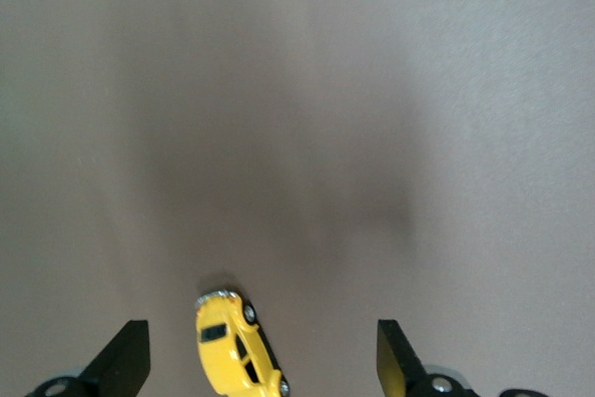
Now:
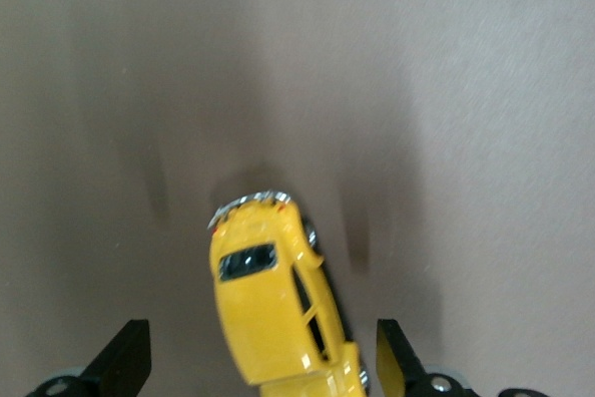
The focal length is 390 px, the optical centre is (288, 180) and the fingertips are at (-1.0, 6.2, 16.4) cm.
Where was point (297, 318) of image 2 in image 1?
[238, 363]
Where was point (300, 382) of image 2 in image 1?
[245, 393]
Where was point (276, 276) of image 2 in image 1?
[227, 341]
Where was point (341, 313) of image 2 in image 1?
[270, 353]
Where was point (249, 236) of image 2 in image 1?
[214, 318]
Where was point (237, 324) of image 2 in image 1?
[210, 366]
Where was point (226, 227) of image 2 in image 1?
[204, 310]
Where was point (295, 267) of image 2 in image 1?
[238, 335]
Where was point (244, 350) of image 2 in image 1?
[214, 378]
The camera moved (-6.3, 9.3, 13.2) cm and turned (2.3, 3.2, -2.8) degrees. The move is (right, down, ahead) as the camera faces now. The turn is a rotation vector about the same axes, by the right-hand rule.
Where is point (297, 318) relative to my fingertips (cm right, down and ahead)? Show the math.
In image 1: (238, 363)
Lens distortion: small
Without the rotation = (238, 363) rotated by (-2.3, -3.2, 2.8) degrees = (205, 381)
Shift in x = 205 - 297 = -92 px
Pixels from centre = 205 - 288 = -83 px
Depth = (focal length * move right - pixels from centre * move ahead) / shift = (390 * (-6.3) - (-83) * 13.2) / (-92) = (-2457 - (-1095.6)) / (-92) = -1361.4 / (-92) = 14.8 cm
Right of the camera = (x - centre x) * depth / focal length = (297 - 288) * 14.8 / 390 = 0.3 cm
Down from the camera = (y - centre y) * depth / focal length = (318 - 180) * 14.8 / 390 = 5.2 cm
Offset = (right, down, depth) - fingertips = (0.3, 5.2, 14.8) - (-1.0, 6.2, 16.4) = (1.3, -1.0, -1.6) cm
Between the fingers? maybe
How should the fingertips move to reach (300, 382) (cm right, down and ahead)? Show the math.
In image 1: (245, 393)
Lens distortion: small
Without the rotation = (245, 393) rotated by (-2.3, -3.2, 2.8) degrees = (210, 413)
Shift in x = 210 - 300 = -90 px
Pixels from centre = 210 - 288 = -78 px
Depth = (focal length * move right - pixels from centre * move ahead) / shift = (390 * (-6.3) - (-78) * 13.2) / (-90) = (-2457 - (-1029.6)) / (-90) = -1427.4 / (-90) = 15.9 cm
Right of the camera = (x - centre x) * depth / focal length = (300 - 288) * 15.9 / 390 = 0.5 cm
Down from the camera = (y - centre y) * depth / focal length = (382 - 180) * 15.9 / 390 = 8.2 cm
Offset = (right, down, depth) - fingertips = (0.5, 8.2, 15.9) - (-1.0, 6.2, 16.4) = (1.5, 2.0, -0.5) cm
Between the fingers? no
